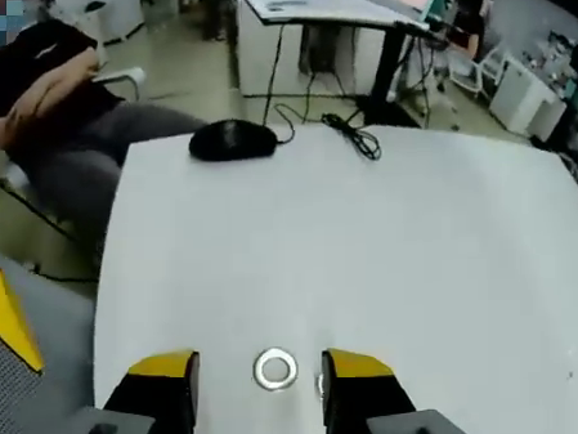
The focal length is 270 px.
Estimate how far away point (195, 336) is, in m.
0.220
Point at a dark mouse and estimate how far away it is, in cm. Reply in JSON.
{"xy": [232, 139], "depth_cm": 32.8}
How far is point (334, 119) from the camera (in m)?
0.381
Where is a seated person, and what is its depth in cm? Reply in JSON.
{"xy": [39, 92], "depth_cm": 54.7}
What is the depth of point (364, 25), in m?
0.280
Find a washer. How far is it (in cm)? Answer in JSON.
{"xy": [274, 370], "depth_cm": 20.2}
